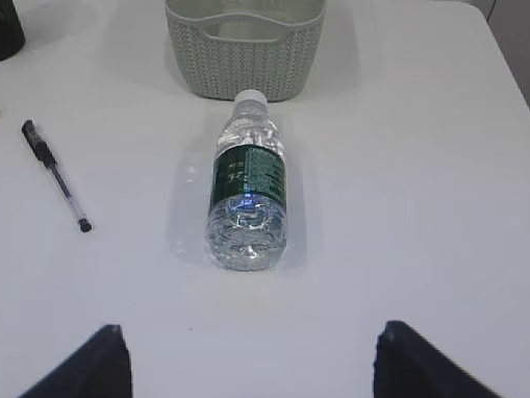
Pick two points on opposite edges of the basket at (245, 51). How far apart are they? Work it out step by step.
True size: about 13.8 cm
Opposite edges: (173, 51), (317, 51)
Size in the image = 317 - 173 = 144 px
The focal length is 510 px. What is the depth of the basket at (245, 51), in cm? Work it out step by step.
Distance from the camera = focal length * true size / size in the image = 510 * 13.8 / 144 = 48.9 cm
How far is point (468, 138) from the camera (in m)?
0.504
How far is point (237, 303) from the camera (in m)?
0.382
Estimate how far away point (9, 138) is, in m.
0.489
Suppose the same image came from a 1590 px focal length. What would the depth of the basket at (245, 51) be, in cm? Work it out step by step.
Distance from the camera = focal length * true size / size in the image = 1590 * 13.8 / 144 = 152.4 cm
